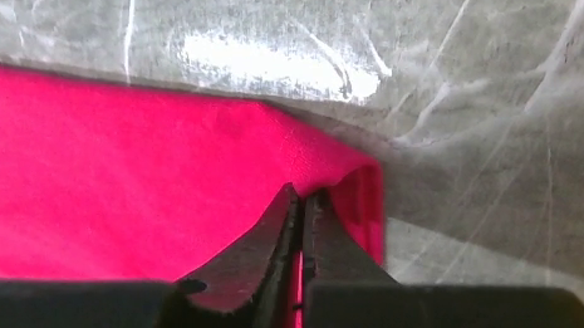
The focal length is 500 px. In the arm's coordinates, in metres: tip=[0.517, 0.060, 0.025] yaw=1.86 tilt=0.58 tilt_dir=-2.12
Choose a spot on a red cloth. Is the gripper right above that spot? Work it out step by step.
Red cloth: at (49, 177)
Where the gripper would land: (315, 183)
Gap right in the picture ~ -0.119 m
Gap up in the picture ~ -0.023 m
Picture right, in the arm's axes = (cos(yaw), sin(yaw)) = (cos(1.86), sin(1.86)) = (-0.285, 0.958)
Picture up, in the arm's axes = (-sin(yaw), cos(yaw)) = (-0.958, -0.285)
Move = gap right * picture right + gap up * picture up = -0.119 * (-0.285, 0.958) + (-0.023) * (-0.958, -0.285) = (0.056, -0.107) m
Target = tip + move = (0.517, 0.060) + (0.056, -0.107) = (0.573, -0.047) m
Length of the move = sqrt(0.056**2 + (-0.107)**2) = 0.121 m
Lined up (within 0.02 m)? 0.121 >= 0.02, so no
